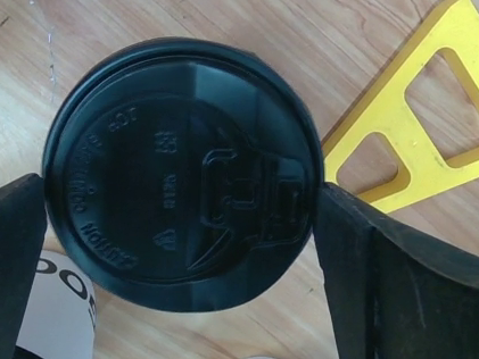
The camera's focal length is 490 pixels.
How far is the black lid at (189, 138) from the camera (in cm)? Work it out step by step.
True span ≈ 8.2 cm
Edge pixels: (149, 307), (213, 43)
Span in pixels = √((213 - 149)² + (307 - 43)²) = 272 px
Depth = focal length · true span / span in pixels = 490 · 8.2 / 272 = 14.8 cm
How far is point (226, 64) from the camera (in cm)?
13.4
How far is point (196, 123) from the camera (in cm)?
13.7
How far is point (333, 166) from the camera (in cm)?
25.5
